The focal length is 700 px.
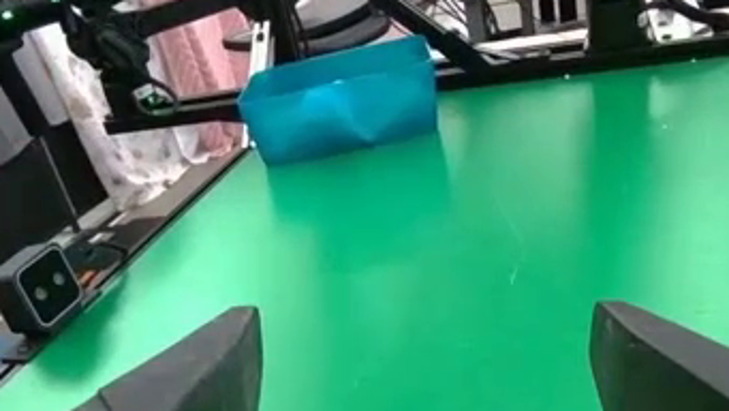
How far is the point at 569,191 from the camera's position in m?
0.487

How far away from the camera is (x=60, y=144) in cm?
289.2

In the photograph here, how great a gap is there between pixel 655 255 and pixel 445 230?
0.139 meters

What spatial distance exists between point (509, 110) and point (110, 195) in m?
2.785

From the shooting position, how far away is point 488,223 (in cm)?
47.3

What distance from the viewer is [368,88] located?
0.646m

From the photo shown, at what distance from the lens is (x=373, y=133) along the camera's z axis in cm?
66.2

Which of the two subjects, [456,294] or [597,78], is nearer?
[456,294]

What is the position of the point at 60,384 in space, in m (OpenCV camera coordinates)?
(-0.183, 0.108, 0.412)

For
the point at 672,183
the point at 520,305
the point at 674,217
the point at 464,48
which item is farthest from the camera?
the point at 464,48

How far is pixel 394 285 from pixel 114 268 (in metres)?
0.237

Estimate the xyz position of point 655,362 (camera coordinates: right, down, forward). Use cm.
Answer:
(3.6, 1.9, 8.5)

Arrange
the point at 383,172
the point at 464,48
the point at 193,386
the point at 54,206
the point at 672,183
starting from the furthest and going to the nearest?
the point at 54,206 → the point at 464,48 → the point at 383,172 → the point at 672,183 → the point at 193,386

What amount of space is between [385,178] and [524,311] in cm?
23.0

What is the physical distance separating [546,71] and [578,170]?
243 mm

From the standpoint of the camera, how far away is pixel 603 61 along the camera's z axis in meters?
0.704

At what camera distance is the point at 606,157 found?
0.524 m

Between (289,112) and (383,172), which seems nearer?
(383,172)

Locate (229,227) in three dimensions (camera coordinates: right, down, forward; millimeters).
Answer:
(-110, 18, 566)

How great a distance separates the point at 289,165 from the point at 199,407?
59.2 cm

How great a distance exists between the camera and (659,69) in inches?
26.45

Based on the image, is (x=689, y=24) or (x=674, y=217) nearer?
(x=674, y=217)

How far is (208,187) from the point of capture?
0.660 m
